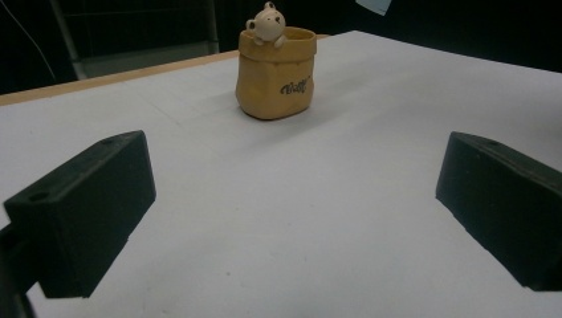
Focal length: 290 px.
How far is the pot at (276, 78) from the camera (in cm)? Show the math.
Real size ≈ 7.5 cm
Edges: (238, 71), (312, 75)
Apparent size = √((312 − 238)² + (75 − 71)²) = 74 px
Distance = focal length × real size / apparent size = 290 × 7.5 / 74 = 29.4 cm
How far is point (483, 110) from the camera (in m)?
0.339
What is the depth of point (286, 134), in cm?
27.6
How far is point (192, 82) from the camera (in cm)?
37.9
